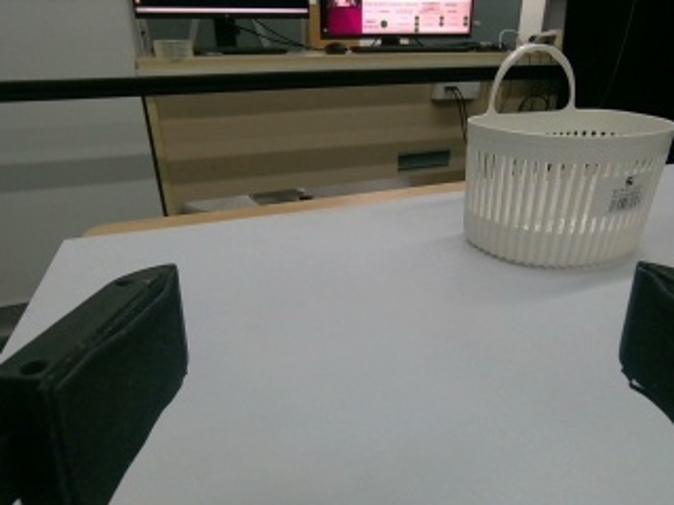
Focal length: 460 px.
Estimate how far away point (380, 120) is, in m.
1.551
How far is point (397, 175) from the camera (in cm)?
165.9
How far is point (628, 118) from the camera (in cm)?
39.3
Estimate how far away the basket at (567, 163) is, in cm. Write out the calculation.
True size ≈ 14.3 cm
Opposite edges: (469, 133), (653, 195)
Apparent size = √((653 − 469)² + (195 − 133)²) = 194 px
Depth = focal length × true size ÷ apparent size = 460 × 14.3 ÷ 194 = 33.9 cm
